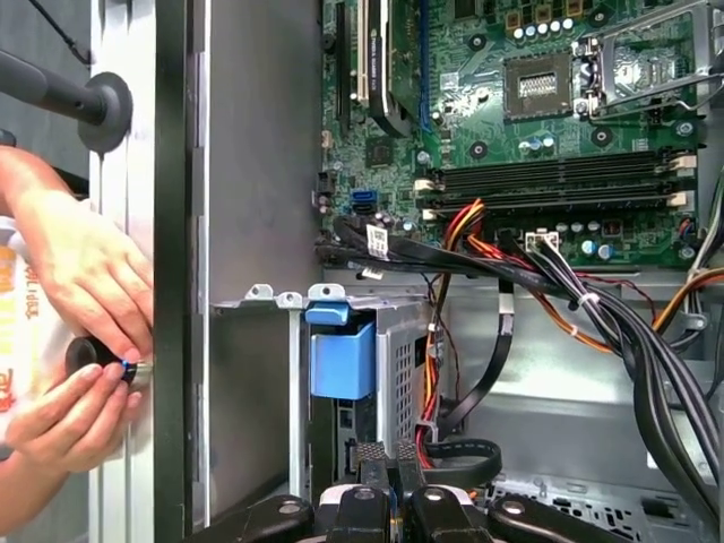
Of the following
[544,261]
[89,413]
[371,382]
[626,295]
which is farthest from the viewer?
[89,413]

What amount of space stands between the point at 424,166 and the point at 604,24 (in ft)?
0.453

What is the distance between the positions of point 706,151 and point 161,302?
31.2cm

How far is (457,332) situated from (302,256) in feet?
0.406

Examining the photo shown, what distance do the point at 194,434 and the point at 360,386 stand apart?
81 mm

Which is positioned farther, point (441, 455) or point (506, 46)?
point (506, 46)

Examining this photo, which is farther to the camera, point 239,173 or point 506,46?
point 506,46

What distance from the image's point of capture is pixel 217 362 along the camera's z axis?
23.7 cm

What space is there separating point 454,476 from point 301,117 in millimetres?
258

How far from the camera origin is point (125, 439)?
1.489 feet

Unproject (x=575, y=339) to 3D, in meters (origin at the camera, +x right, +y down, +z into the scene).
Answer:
(0.143, 0.042, 0.296)

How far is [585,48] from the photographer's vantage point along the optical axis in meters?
0.276

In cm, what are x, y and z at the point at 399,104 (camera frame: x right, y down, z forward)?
(2.5, -10.6, 27.8)

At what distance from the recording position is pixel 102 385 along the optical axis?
1.304 feet

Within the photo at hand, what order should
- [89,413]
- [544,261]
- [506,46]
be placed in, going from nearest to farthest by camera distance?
[544,261] < [506,46] < [89,413]

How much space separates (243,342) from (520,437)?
0.199 m

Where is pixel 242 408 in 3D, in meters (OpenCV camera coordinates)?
(-0.067, 0.076, 0.255)

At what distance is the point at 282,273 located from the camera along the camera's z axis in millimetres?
299

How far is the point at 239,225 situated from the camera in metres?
0.253

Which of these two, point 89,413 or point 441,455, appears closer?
point 441,455

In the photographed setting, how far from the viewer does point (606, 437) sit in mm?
288

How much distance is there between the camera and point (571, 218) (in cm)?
27.7

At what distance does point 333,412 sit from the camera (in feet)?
0.637
